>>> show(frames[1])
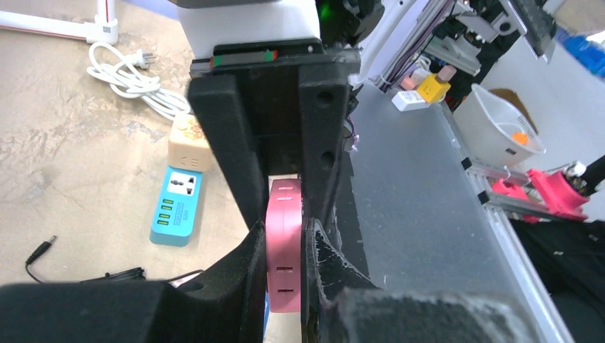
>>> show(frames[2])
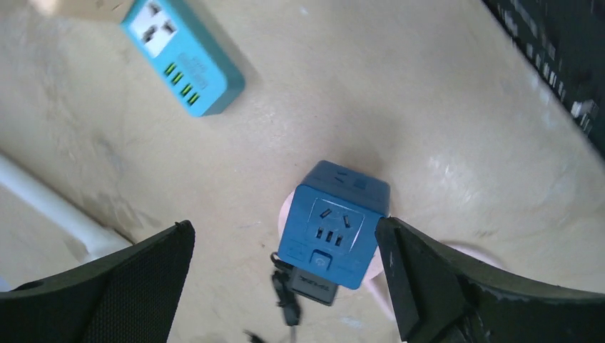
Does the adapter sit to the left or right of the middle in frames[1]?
Left.

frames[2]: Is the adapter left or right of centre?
Left.

